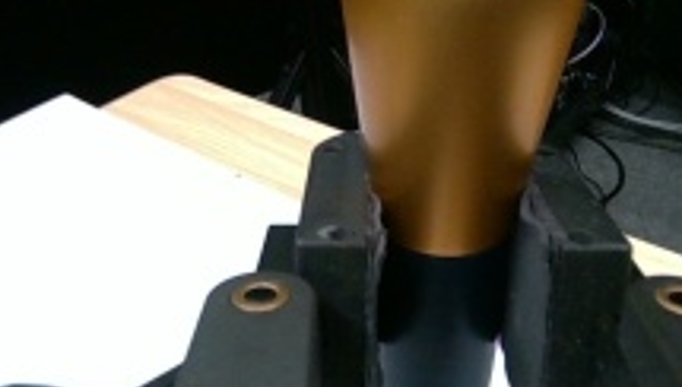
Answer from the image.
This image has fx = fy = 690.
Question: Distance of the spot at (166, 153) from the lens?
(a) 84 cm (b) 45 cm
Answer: (b) 45 cm

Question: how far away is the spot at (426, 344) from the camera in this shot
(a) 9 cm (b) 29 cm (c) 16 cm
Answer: (a) 9 cm

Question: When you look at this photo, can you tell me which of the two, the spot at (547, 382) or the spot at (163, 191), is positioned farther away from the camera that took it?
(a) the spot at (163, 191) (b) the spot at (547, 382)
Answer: (a) the spot at (163, 191)

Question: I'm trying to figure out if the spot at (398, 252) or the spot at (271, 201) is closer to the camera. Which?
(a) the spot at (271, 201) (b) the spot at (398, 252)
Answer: (b) the spot at (398, 252)

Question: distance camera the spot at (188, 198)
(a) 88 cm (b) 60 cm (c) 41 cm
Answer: (c) 41 cm

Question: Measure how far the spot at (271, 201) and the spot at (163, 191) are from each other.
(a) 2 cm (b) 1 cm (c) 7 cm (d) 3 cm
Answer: (c) 7 cm

